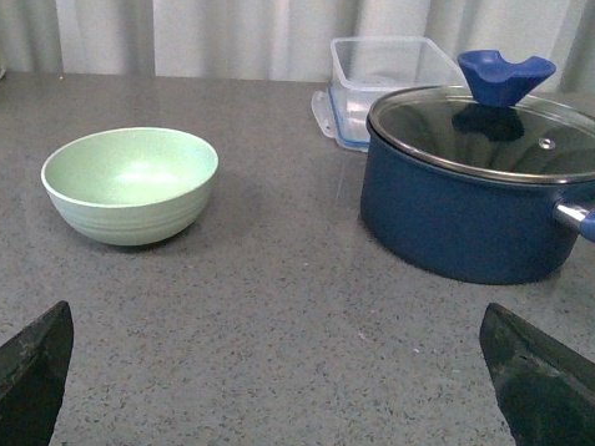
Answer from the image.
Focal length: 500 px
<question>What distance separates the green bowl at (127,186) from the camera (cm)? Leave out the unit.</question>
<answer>43.4</answer>
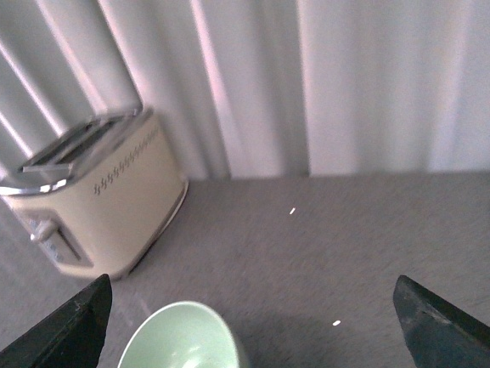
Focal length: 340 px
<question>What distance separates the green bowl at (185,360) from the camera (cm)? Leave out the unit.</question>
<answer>34.1</answer>
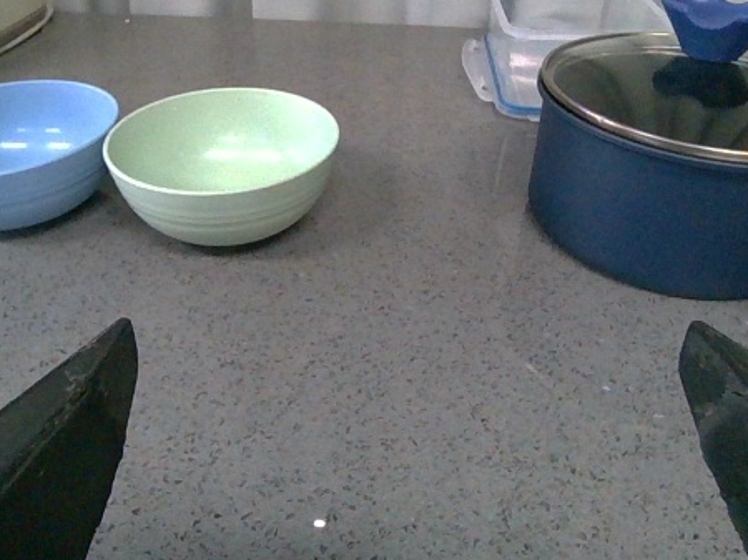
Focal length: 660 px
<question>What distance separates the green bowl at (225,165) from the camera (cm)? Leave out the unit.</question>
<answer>43.3</answer>
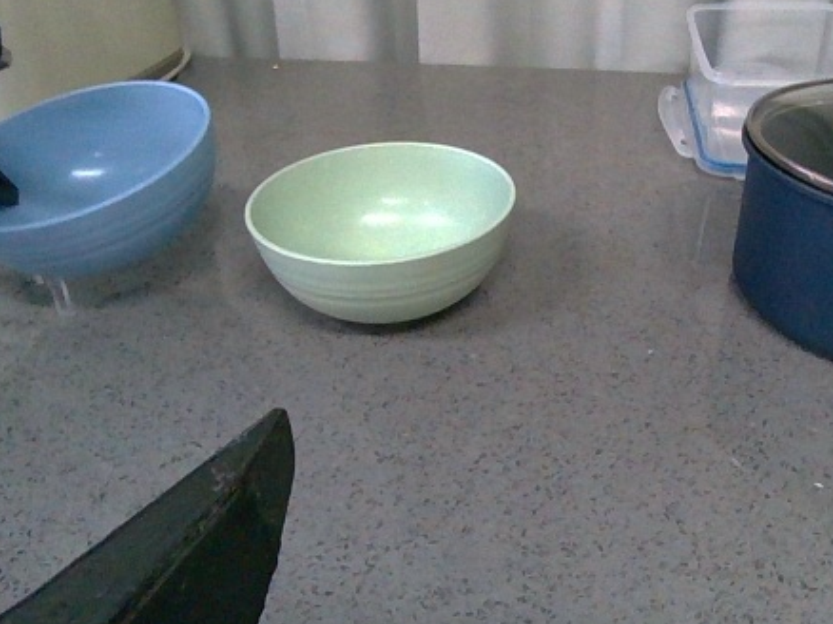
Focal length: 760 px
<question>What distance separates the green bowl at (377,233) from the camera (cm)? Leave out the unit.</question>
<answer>43.4</answer>
